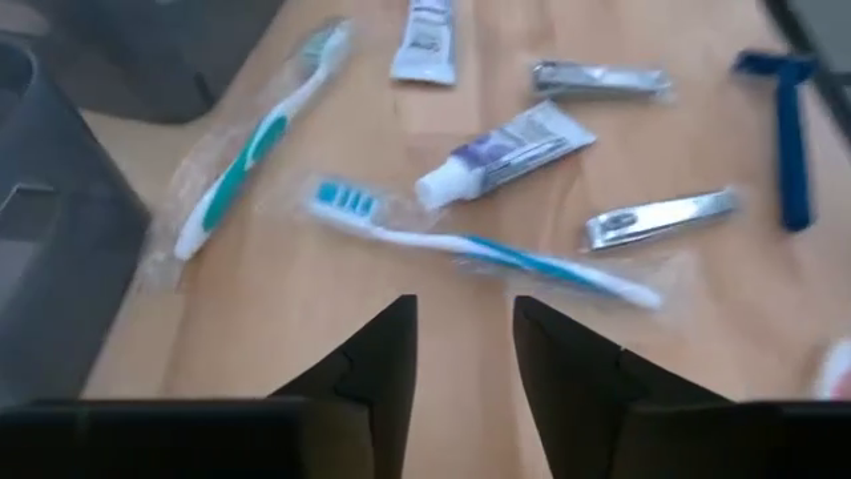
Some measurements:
Q1. Were the wrist camera rolled upside down about its lens axis, would the teal-and-white toothbrush near 251,144 show up to the left or right of the blue-and-white toothbrush near 478,248?
A1. right

Q2. Suppose the teal-and-white toothbrush near 251,144 gets bumped leftward in the photo. Does that move it toward the centre?
A2. no

